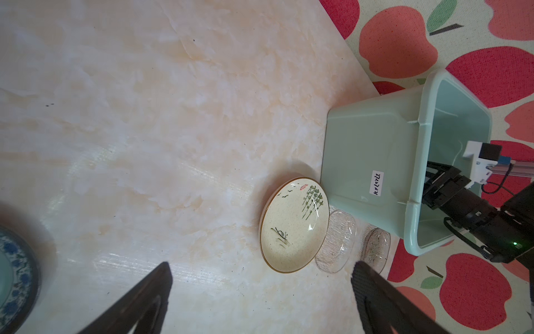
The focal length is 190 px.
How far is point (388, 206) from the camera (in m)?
0.30
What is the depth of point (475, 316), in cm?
53.1
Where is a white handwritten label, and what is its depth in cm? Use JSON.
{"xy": [377, 177], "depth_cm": 31.4}
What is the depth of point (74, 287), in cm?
22.5
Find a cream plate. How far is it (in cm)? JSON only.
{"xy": [293, 223], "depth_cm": 39.4}
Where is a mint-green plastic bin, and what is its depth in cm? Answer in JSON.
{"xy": [410, 127], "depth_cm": 27.0}
